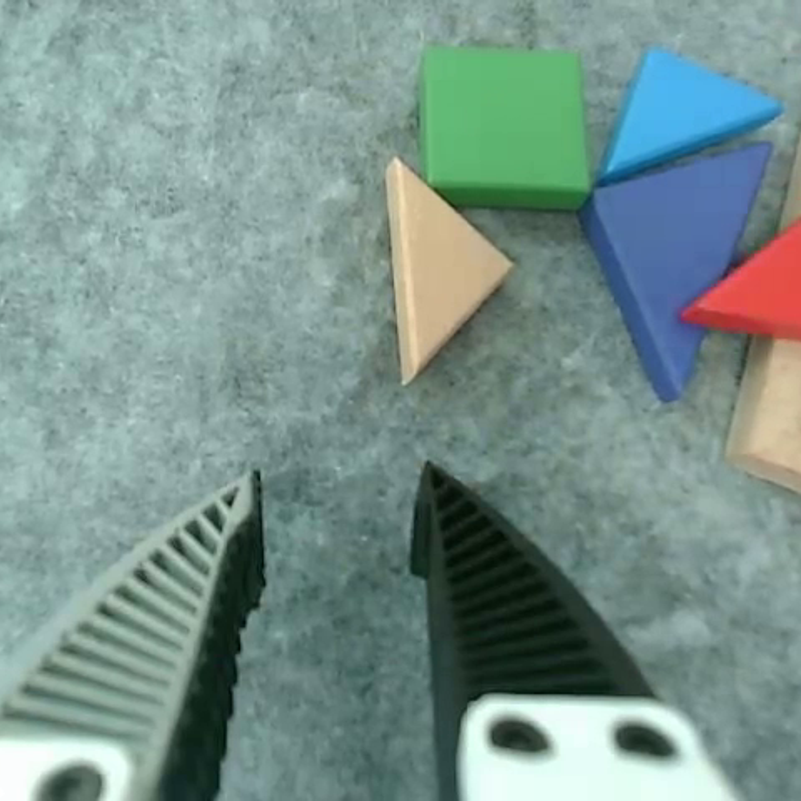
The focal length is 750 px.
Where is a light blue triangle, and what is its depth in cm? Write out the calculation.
Pixel: (680, 109)
Endpoints: (653, 49), (692, 152)
Apparent size = √((692 - 653)² + (152 - 49)²) = 110 px
Actual size ≈ 2.5 cm
Depth = focal length × actual size / apparent size = 750 × 2.5 / 110 = 17.0 cm
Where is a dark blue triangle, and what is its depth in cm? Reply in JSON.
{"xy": [673, 244], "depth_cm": 16.1}
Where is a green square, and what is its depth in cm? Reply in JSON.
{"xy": [501, 125], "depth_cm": 16.2}
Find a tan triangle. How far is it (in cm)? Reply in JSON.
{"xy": [434, 267], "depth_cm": 15.3}
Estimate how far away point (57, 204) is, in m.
0.16
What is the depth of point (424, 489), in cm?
12.8
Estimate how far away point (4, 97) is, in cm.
16.2
